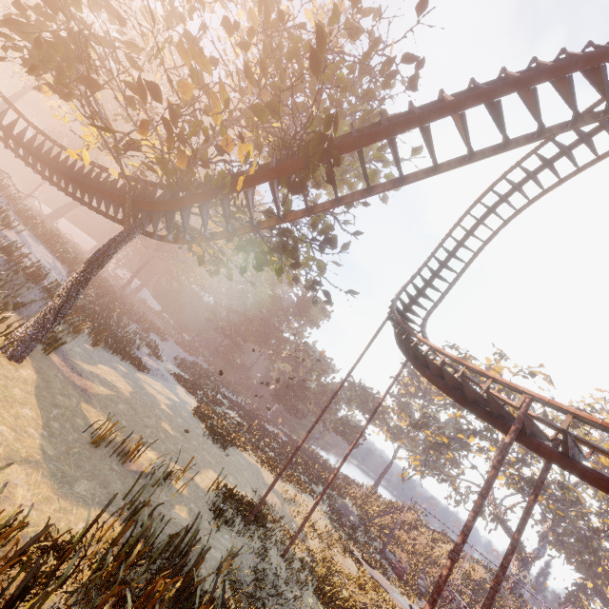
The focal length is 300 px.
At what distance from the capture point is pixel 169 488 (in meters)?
11.5

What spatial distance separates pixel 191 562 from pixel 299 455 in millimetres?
35624

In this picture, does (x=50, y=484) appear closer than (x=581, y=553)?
Yes

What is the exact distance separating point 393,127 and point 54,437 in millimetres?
13203

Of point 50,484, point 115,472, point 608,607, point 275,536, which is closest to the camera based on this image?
point 50,484

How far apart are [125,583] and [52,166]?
1908 cm

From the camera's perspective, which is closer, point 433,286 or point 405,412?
point 433,286

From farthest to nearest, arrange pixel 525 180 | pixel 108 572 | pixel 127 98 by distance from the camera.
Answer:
pixel 525 180 > pixel 127 98 > pixel 108 572

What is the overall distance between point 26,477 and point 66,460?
66.1 inches

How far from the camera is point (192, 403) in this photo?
25.7m

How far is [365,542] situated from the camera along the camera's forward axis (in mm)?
29844

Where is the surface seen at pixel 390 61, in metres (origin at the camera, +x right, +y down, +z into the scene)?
(3.34, -9.43, 11.81)

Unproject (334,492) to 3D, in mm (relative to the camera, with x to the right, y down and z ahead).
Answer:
(3605, 22604, 36625)

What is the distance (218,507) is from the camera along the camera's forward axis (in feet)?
37.3

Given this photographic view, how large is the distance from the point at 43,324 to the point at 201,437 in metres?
11.7

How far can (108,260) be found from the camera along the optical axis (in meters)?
12.0

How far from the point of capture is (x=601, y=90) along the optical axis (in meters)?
7.81

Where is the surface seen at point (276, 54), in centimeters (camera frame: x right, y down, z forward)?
(-98, -875, 1066)

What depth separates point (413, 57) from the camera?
36.9ft

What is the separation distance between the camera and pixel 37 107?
52.7 meters

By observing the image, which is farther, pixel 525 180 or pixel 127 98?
pixel 525 180

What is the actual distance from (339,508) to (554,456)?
33.8 meters

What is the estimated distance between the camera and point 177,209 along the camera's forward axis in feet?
39.8
